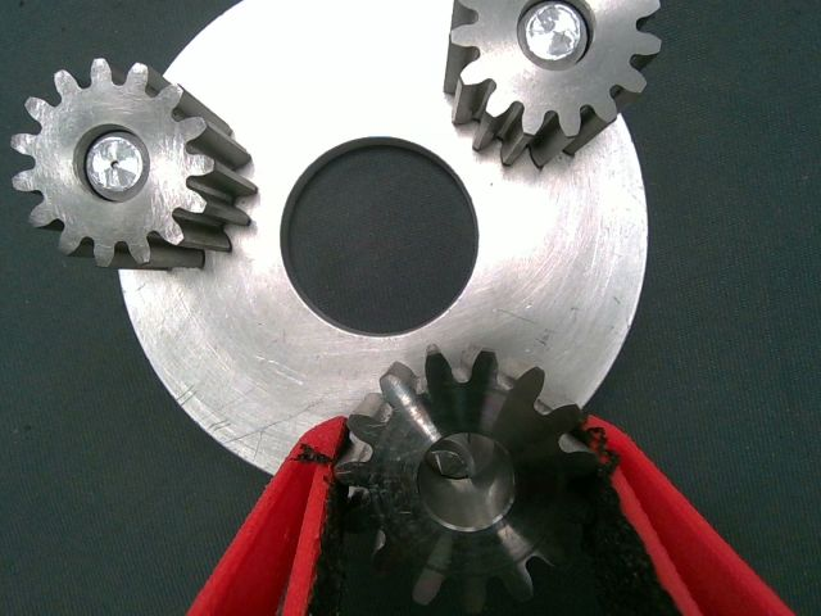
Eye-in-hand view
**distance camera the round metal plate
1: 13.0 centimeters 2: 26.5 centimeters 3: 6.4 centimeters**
1: 13.0 centimeters

